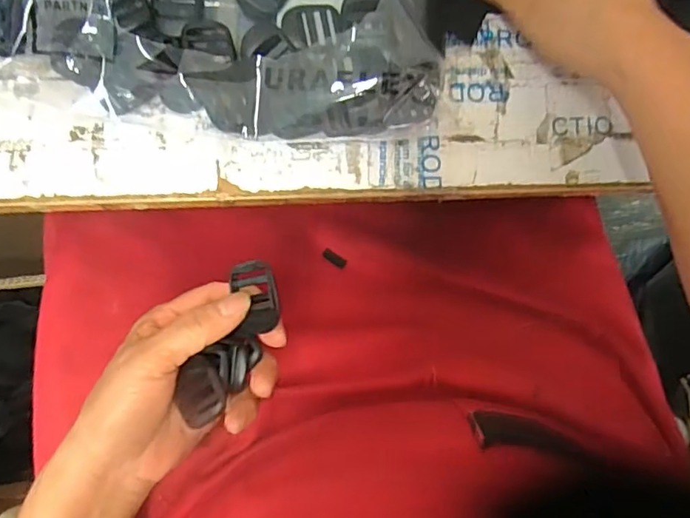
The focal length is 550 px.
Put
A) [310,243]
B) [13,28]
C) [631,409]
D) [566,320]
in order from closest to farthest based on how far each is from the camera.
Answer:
[13,28] → [631,409] → [566,320] → [310,243]

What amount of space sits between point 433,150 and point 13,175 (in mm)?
264

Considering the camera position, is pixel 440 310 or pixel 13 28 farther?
pixel 440 310

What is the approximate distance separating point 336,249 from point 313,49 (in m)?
0.177

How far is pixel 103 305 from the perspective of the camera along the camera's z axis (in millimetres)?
380

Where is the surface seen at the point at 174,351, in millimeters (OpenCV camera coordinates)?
(-87, 47, 278)

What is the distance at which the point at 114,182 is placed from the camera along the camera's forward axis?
1.111 feet

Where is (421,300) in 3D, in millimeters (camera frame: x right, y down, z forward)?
(63, 33, 446)

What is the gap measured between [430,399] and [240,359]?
0.128 meters

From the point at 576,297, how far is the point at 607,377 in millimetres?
66

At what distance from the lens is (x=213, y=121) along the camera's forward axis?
0.340m

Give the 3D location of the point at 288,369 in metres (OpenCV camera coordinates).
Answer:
(-0.040, 0.078, 0.385)

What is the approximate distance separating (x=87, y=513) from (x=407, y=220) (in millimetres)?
320

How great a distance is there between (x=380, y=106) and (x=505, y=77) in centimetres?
9.9

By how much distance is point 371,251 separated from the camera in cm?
47.2

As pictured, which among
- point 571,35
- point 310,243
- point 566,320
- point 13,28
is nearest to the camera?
point 13,28

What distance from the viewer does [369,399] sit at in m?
0.364

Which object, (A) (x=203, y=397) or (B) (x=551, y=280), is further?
(B) (x=551, y=280)

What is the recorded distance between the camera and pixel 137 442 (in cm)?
28.4

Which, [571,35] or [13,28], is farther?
[571,35]

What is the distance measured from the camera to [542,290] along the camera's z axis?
0.423 metres

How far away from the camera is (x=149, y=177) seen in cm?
34.1

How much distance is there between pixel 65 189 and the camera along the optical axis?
1.095 ft
